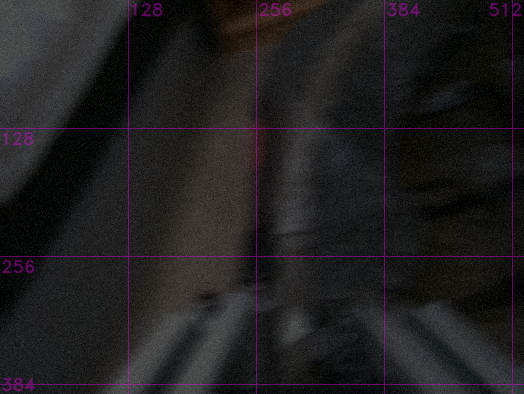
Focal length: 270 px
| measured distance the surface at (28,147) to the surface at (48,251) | 13.6 cm |
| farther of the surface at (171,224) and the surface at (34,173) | the surface at (171,224) |
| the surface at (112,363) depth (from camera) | 52.4 cm |
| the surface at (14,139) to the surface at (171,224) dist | 33.6 cm |
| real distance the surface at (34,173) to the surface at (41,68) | 12.4 cm |
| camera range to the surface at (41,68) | 40.3 cm |
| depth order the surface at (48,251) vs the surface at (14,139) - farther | the surface at (48,251) |
